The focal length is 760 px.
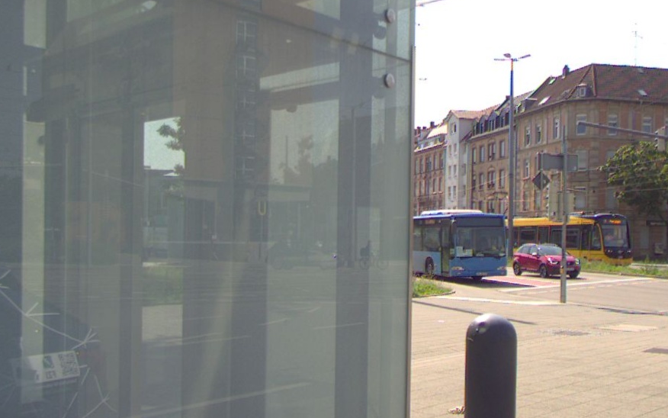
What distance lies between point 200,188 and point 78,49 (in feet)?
1.84

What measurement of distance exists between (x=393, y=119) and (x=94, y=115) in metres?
1.35

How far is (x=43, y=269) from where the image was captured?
193 centimetres

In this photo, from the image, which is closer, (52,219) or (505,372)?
(52,219)

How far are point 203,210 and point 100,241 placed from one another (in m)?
0.38

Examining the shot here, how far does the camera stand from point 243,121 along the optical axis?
248cm

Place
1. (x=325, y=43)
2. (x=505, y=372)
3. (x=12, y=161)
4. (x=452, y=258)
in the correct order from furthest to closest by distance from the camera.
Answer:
(x=452, y=258)
(x=505, y=372)
(x=325, y=43)
(x=12, y=161)

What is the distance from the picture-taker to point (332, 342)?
433 inches

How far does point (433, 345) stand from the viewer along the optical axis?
11261 millimetres

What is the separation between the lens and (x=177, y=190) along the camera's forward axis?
7.45 feet

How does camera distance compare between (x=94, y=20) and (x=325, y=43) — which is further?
(x=325, y=43)

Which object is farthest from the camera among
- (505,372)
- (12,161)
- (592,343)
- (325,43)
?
(592,343)

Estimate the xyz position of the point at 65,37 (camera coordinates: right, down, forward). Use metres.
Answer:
(-0.70, -0.42, 1.94)

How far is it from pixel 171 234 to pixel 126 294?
9.3 inches

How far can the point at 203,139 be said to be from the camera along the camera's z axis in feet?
7.68

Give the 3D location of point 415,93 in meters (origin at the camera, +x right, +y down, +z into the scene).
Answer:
(0.33, -0.45, 3.15)

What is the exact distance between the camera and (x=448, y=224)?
33199 mm

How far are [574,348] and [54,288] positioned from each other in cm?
1025

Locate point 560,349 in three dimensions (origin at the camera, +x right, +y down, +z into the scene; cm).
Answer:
(320, 193, 1090)

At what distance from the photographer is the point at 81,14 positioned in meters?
2.00

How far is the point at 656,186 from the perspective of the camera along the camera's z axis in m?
68.9

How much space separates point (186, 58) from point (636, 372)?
312 inches

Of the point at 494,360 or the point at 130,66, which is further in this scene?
the point at 494,360
